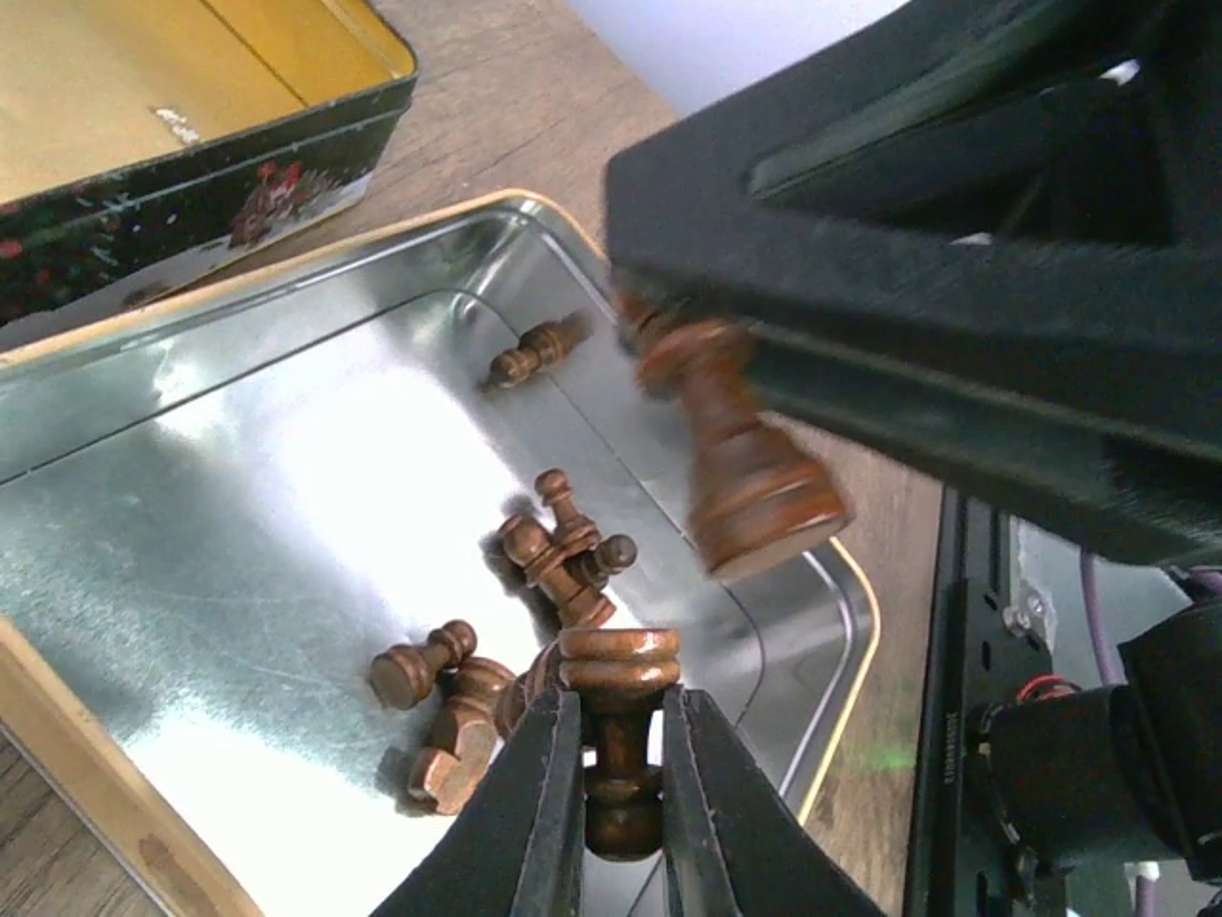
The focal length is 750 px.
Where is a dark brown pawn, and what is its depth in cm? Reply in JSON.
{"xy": [405, 669], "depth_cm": 18.2}
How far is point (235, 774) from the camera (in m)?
0.166
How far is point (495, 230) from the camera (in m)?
0.239
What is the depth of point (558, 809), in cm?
6.4
